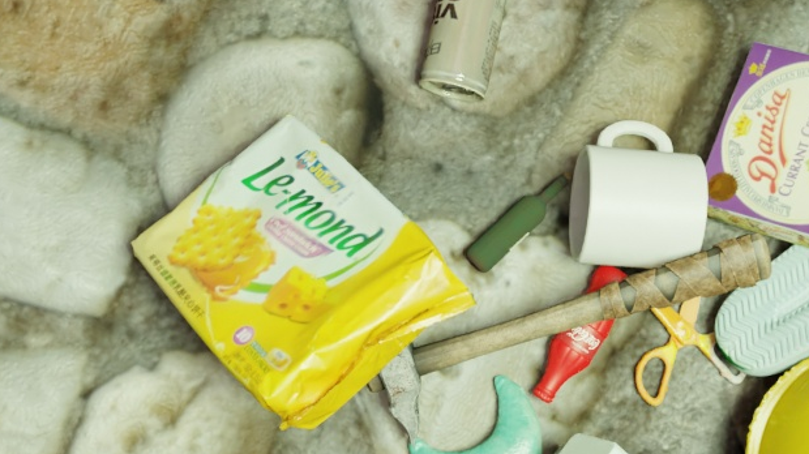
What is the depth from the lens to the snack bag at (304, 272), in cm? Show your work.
Opposite edges: (219, 168), (380, 372)
Physical size parallel to the image plane ≈ 18.5 cm
Apparent size = sqrt((380 - 219)^2 + (372 - 168)^2) = 260 px
Focal length ≈ 1200 px
Distance from the camera = focal length * physical size / apparent size = 1200 * 18.5 / 260 = 85.4 cm
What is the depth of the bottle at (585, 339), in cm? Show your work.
Opposite edges: (621, 269), (540, 400)
Physical size parallel to the image plane ≈ 12.3 cm
Apparent size = sqrt((621 - 540)^2 + (400 - 269)^2) = 154 px
Distance from the camera = focal length * physical size / apparent size = 1200 * 12.3 / 154 = 95.8 cm
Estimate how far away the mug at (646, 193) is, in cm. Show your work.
Opposite edges: (638, 120), (638, 268)
Physical size parallel to the image plane ≈ 11.6 cm
Apparent size = 268 - 120 = 148 px
Distance from the camera = focal length * physical size / apparent size = 1200 * 11.6 / 148 = 94.1 cm
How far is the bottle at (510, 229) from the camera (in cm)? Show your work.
Opposite edges: (471, 265), (567, 176)
Physical size parallel to the image plane ≈ 10.4 cm
Apparent size = sqrt((567 - 471)^2 + (265 - 176)^2) = 131 px
Distance from the camera = focal length * physical size / apparent size = 1200 * 10.4 / 131 = 95.3 cm
